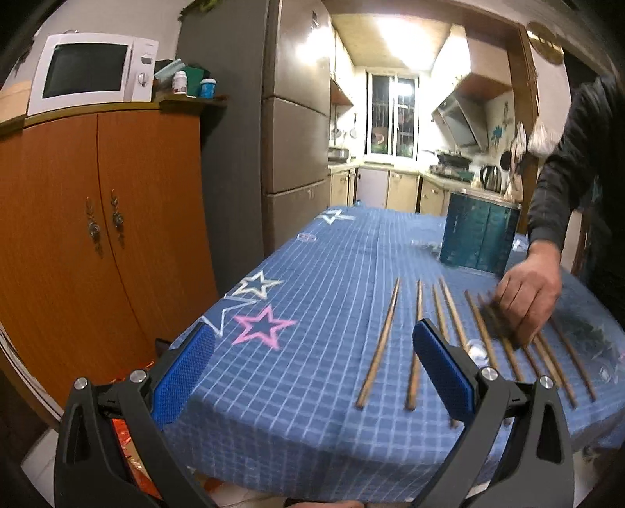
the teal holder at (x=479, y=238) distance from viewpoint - 354 mm
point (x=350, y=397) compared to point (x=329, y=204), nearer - point (x=350, y=397)
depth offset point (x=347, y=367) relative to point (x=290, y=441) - 68 mm
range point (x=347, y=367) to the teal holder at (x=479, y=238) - 333 mm
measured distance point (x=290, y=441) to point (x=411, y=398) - 103 mm
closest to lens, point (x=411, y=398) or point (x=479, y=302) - point (x=411, y=398)
